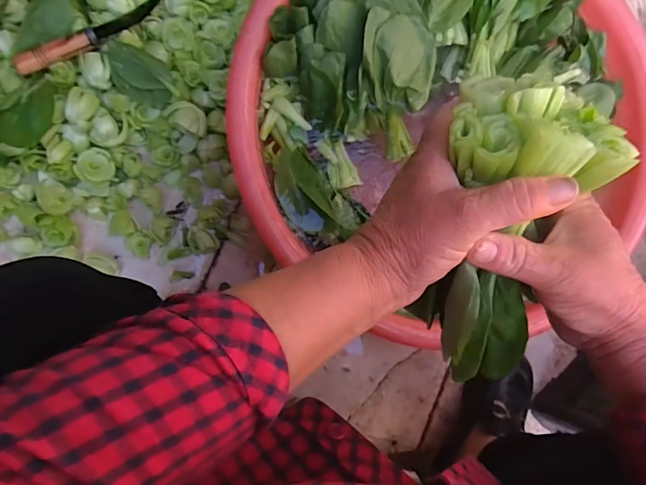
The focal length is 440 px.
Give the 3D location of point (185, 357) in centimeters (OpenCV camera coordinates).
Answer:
(-6.2, 5.2, 19.6)

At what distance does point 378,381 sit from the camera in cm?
65.2

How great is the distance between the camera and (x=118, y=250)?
630mm

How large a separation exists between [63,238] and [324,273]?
0.49 m

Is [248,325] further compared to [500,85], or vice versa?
[500,85]

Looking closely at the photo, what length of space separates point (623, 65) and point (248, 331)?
0.62 metres

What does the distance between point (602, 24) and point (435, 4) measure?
0.23m

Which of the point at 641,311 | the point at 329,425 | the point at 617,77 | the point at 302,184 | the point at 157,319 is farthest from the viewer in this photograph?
the point at 617,77

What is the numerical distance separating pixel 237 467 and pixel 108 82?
0.54 meters

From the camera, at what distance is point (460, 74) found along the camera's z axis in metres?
0.61

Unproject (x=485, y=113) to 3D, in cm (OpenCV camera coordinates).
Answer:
(9.3, -7.2, 26.0)

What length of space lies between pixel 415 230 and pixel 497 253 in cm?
5.2

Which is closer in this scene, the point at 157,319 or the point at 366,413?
the point at 157,319

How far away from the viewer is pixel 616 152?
0.24 m

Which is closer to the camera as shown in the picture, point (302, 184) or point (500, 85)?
point (500, 85)

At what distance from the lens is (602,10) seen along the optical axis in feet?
1.92

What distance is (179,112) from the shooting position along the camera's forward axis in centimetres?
60.1

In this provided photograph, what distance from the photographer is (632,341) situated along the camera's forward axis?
246 mm

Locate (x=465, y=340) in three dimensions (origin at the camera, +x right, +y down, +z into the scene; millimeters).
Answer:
(88, 61, 264)

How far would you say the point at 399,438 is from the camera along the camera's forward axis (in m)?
0.64

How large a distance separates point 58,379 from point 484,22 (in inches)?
22.98

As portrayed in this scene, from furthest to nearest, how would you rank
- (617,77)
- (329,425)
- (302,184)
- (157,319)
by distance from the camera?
1. (617,77)
2. (302,184)
3. (329,425)
4. (157,319)

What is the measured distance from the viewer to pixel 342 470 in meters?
0.26
